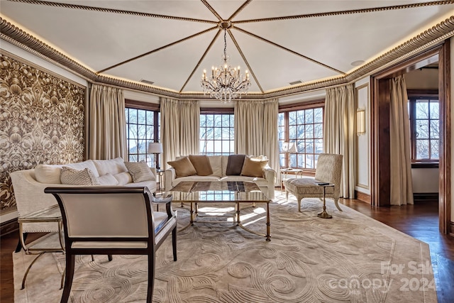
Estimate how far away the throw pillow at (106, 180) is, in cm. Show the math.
Edges: (97, 180), (118, 181)
True size ≈ 31.8 cm
Size in pixels = √((118 − 97)² + (181 − 180)²) = 21 px
Focal length ≈ 230 px
Depth = focal length × true size ÷ size in pixels = 230 × 31.8 ÷ 21 = 348.3 cm
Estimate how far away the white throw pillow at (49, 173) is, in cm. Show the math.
Edges: (34, 174), (60, 174)
True size ≈ 31.3 cm
Size in pixels = 60 − 34 = 26 px
Depth = focal length × true size ÷ size in pixels = 230 × 31.3 ÷ 26 = 276.9 cm
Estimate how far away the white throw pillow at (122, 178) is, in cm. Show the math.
Edges: (117, 180), (131, 176)
True size ≈ 25.7 cm
Size in pixels = √((131 − 117)² + (180 − 176)²) = 15 px
Depth = focal length × true size ÷ size in pixels = 230 × 25.7 ÷ 15 = 394.1 cm
